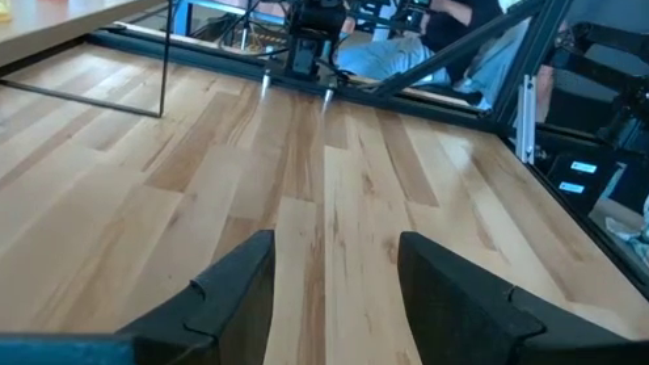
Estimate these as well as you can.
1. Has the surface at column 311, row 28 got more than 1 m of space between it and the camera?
no
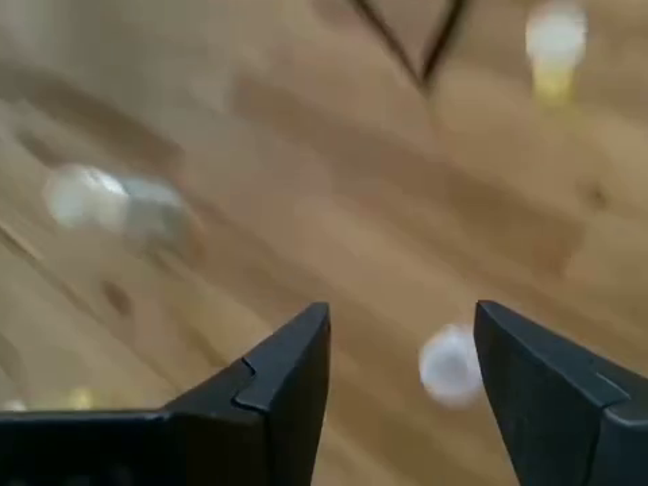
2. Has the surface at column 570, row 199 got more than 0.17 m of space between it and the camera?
yes
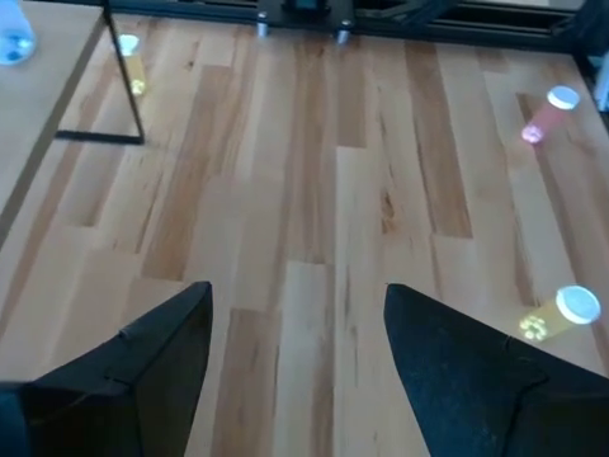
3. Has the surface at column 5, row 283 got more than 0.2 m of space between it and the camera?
yes
